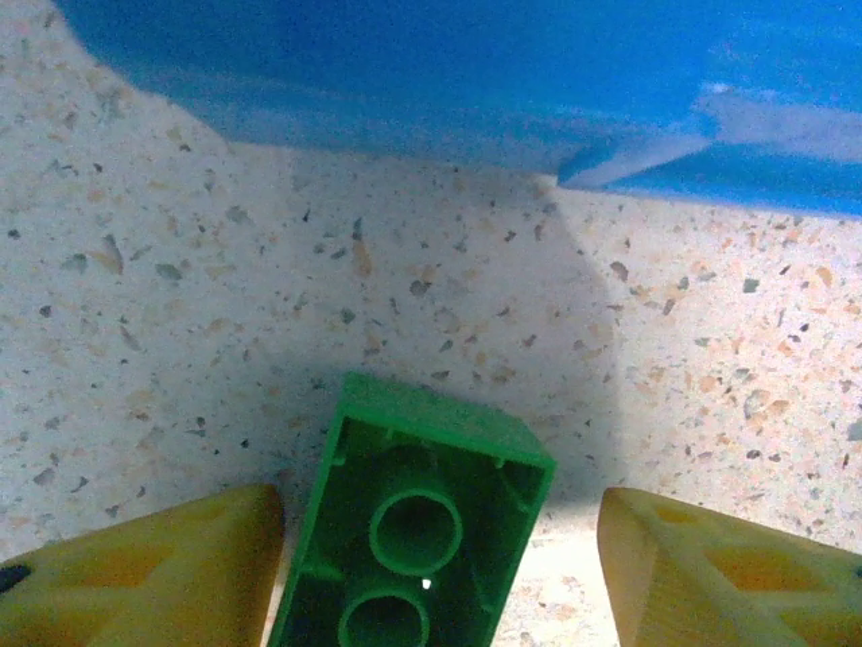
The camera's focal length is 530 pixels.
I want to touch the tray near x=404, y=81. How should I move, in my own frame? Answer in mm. 2 to the left / 71 up / 31 back
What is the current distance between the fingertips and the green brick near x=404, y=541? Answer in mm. 14
